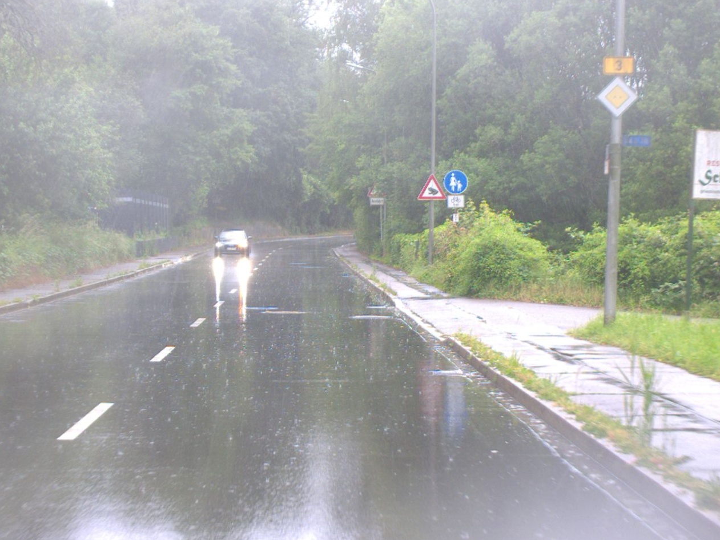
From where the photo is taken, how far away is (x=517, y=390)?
19.3 m

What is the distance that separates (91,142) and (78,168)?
1.90m

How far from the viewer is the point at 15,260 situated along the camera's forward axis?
149ft

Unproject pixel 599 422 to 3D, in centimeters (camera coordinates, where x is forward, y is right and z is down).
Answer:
(1458, 178, 113)

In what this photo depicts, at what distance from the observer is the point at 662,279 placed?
133 feet

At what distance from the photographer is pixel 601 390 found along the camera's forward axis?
1773 centimetres

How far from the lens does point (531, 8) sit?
75464 millimetres

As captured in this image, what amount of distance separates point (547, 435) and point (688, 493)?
6500 mm

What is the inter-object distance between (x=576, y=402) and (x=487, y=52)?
187 feet

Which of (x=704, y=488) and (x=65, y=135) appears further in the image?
(x=65, y=135)

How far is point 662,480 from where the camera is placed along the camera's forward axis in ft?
38.1

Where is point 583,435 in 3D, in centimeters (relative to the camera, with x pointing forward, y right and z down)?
(1472, 168, 124)

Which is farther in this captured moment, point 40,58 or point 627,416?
point 40,58

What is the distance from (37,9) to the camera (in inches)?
1957

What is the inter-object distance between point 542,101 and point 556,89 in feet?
2.53

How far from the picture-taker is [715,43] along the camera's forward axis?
66504mm

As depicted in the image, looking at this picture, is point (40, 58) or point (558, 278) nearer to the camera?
point (558, 278)

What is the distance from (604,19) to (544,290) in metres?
29.2

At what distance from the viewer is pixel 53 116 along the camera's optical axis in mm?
57941

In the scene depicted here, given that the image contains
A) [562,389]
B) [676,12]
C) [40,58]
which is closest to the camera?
[562,389]

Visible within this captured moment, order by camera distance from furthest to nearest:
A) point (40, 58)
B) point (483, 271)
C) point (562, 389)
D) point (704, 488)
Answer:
point (40, 58) → point (483, 271) → point (562, 389) → point (704, 488)

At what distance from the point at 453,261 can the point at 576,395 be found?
37.2 m

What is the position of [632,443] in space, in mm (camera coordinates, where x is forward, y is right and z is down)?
(13137, 1820, 1153)
